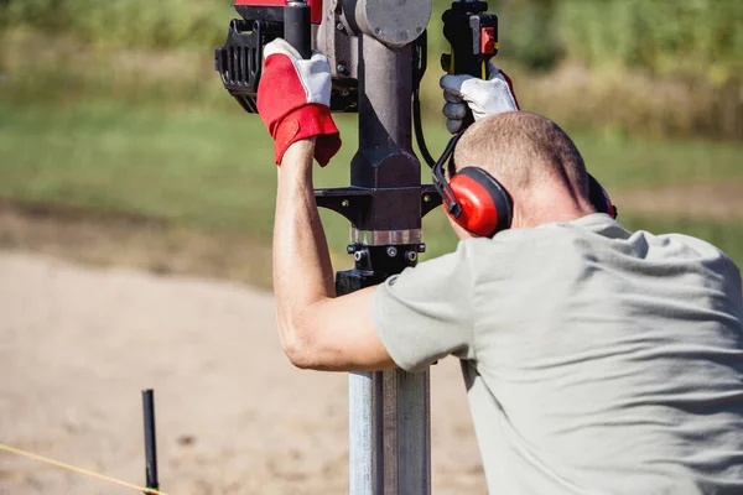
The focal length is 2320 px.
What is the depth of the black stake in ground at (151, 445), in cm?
647.7
